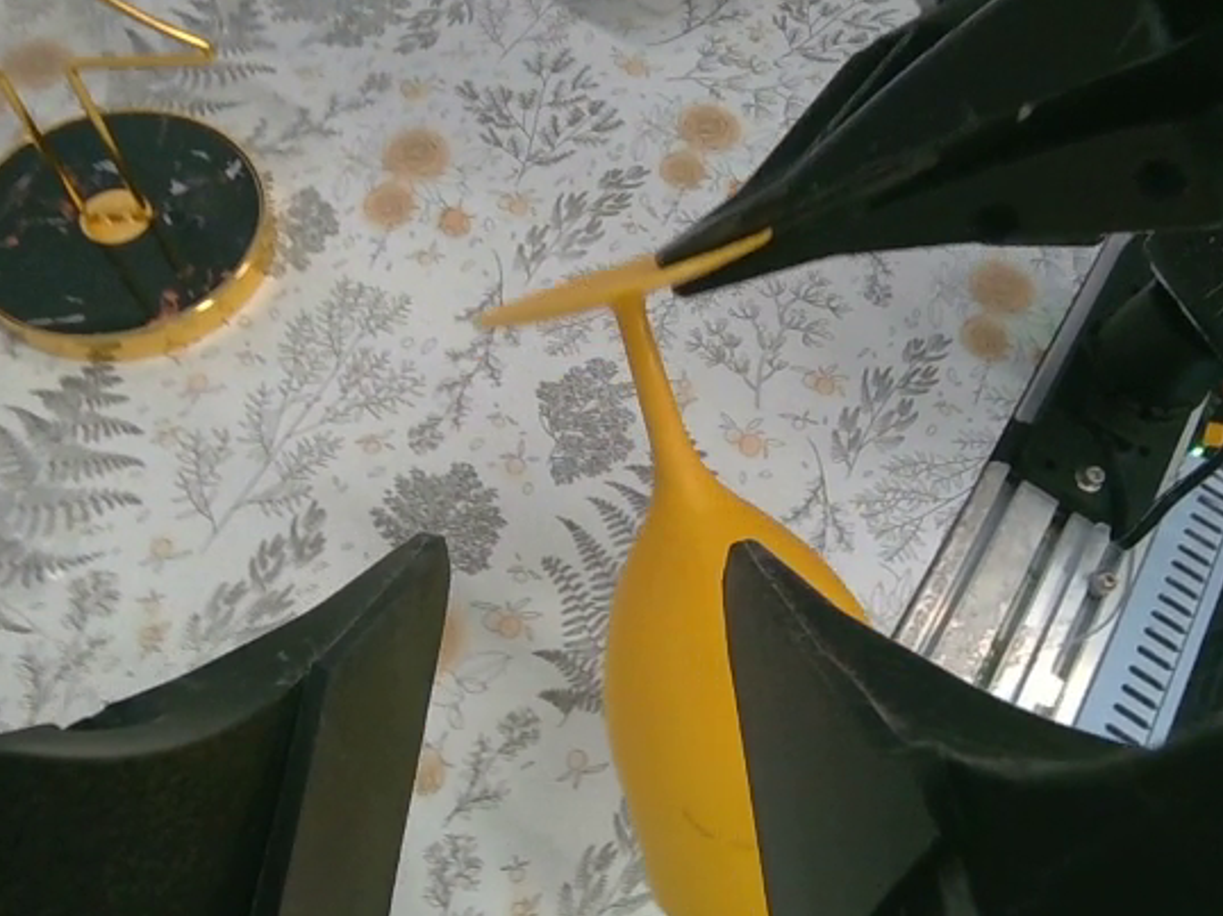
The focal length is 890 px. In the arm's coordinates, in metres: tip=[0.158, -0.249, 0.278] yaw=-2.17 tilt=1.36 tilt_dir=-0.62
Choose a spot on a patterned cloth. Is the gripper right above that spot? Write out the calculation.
Patterned cloth: pixel (487, 128)
Going straight down, the gripper lands at: (521, 769)
Offset right in the image ≈ -0.036 m
Offset up in the image ≈ 0.368 m
Image right, in the arm's axes = (cos(yaw), sin(yaw)) = (cos(-2.17), sin(-2.17)) = (-0.564, -0.826)
Image up, in the arm's axes = (-sin(yaw), cos(yaw)) = (0.826, -0.564)
Move = offset right * image right + offset up * image up = -0.036 * (-0.564, -0.826) + 0.368 * (0.826, -0.564) = (0.324, -0.178) m
Target = tip + move = (0.158, -0.249) + (0.324, -0.178) = (0.482, -0.427) m
Distance to move = sqrt(0.324^2 + (-0.178)^2) = 0.370 m
Lined up (within 0.02 m)? 0.370 >= 0.02, so no
